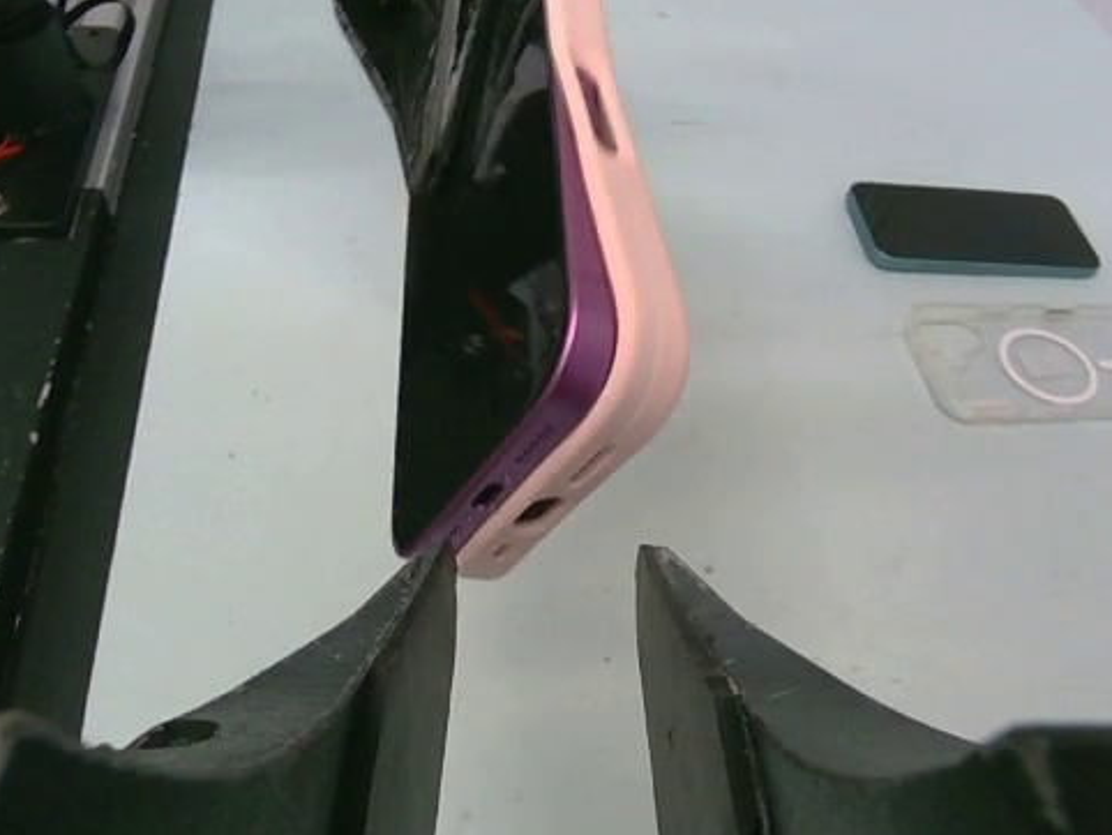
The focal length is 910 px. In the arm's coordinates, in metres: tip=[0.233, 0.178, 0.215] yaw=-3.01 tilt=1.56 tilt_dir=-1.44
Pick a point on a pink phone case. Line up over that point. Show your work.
Pink phone case: pixel (651, 351)
Where the gripper would land: (545, 561)
Gap right in the picture ~ 0.010 m
Gap up in the picture ~ 0.007 m
Picture right, in the arm's axes = (cos(yaw), sin(yaw)) = (cos(-3.01), sin(-3.01)) = (-0.991, -0.131)
Picture up, in the arm's axes = (-sin(yaw), cos(yaw)) = (0.131, -0.991)
Move = gap right * picture right + gap up * picture up = 0.010 * (-0.991, -0.131) + 0.007 * (0.131, -0.991) = (-0.009, -0.008) m
Target = tip + move = (0.233, 0.178) + (-0.009, -0.008) = (0.224, 0.170) m
Length of the move = sqrt((-0.009)**2 + (-0.008)**2) = 0.012 m
Lined up to begin with (within 0.02 m)? 0.012 < 0.02, so yes
